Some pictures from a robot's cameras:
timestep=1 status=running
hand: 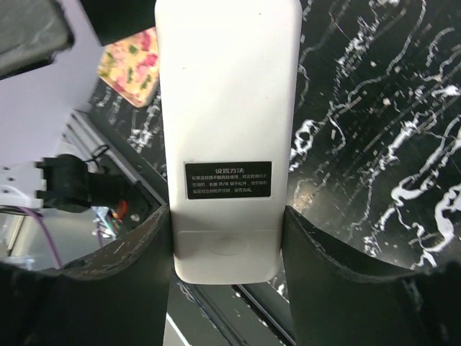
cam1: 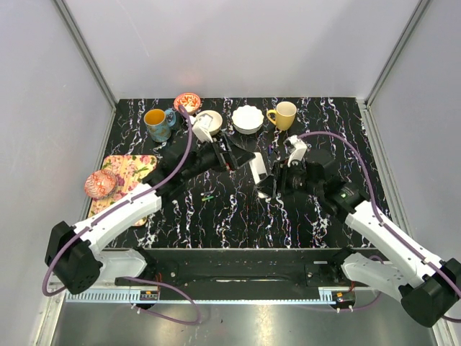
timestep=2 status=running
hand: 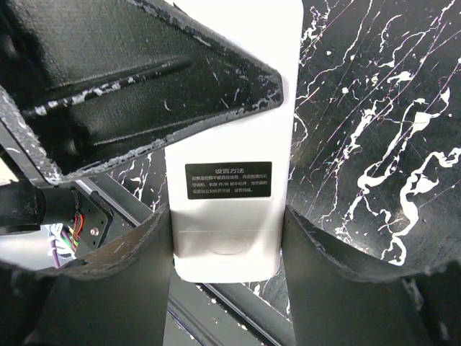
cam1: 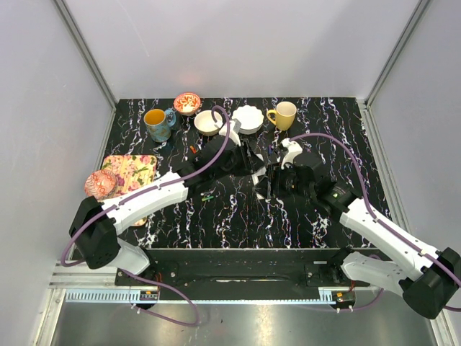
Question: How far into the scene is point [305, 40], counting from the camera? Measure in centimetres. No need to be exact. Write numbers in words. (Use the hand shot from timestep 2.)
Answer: Thirty-three centimetres

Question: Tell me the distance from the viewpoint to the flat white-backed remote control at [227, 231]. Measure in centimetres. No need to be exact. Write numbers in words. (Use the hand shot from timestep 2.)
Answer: Thirteen centimetres

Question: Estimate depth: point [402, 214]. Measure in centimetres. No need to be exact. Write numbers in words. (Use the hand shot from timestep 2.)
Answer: Twenty-seven centimetres

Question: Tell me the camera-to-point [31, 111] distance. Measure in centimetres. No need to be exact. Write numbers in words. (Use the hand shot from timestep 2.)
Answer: Eight centimetres

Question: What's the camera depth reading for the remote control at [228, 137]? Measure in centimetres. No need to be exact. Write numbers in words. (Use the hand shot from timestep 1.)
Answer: Eleven centimetres

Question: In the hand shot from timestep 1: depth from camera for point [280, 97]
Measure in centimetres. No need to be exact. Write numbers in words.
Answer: Eleven centimetres

